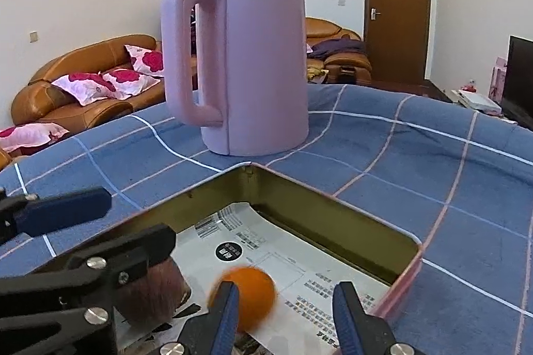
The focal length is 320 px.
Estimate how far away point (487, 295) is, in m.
0.18
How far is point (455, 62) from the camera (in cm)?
277.8
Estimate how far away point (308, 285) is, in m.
0.20
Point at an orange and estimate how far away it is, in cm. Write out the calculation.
Pixel: (255, 287)
Endpoints: (237, 267), (261, 320)
Span in the image = √((261 − 237)² + (320 − 267)²) = 58 px
Real span ≈ 3.3 cm
Depth = focal length × real span / span in the image = 320 × 3.3 / 58 = 18.2 cm
